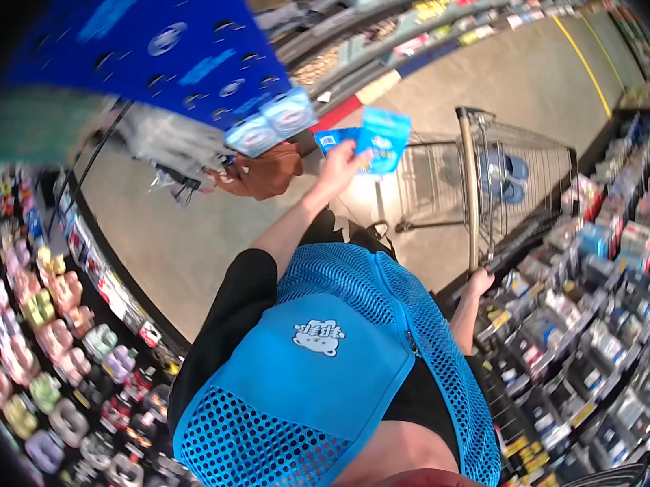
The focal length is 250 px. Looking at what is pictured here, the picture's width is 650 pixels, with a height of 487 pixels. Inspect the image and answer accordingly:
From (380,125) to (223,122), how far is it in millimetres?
270

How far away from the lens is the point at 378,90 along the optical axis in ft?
3.457

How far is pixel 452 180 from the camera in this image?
1.359 metres

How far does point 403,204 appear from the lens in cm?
142.4

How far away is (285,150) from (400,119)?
1.786ft

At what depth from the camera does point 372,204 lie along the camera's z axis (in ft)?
4.741

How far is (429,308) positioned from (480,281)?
30.2cm

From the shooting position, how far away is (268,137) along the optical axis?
0.487 meters

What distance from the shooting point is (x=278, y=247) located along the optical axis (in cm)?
40.2

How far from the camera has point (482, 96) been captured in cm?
117.1

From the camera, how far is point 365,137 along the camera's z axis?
0.416 metres

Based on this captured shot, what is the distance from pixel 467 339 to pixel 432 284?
1170 mm

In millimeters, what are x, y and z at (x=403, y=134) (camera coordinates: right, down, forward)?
(135, -195, 396)

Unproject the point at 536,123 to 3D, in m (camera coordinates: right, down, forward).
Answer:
(1.624, -0.969, 1.241)

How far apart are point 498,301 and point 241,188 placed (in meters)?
1.428

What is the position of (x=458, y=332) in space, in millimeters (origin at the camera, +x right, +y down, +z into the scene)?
(297, 198, 476)

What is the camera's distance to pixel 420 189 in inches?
55.13

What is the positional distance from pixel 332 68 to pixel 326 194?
39.6cm
